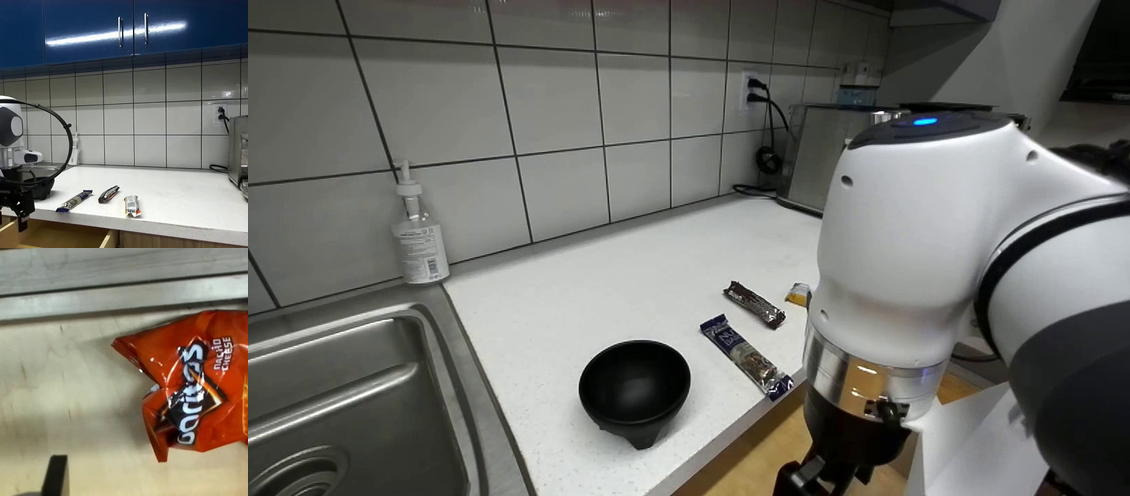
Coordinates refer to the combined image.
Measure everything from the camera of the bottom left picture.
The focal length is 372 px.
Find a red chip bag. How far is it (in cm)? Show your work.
Pixel: (220, 385)
Opposite edges: (215, 310), (239, 441)
Apparent size = √((239 - 215)² + (441 - 310)²) = 133 px
Actual size ≈ 9.5 cm
Distance from the camera = focal length · actual size / apparent size = 372 · 9.5 / 133 = 26.6 cm
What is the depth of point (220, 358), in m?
0.248
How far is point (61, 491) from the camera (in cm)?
12.6
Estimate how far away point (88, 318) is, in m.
0.291
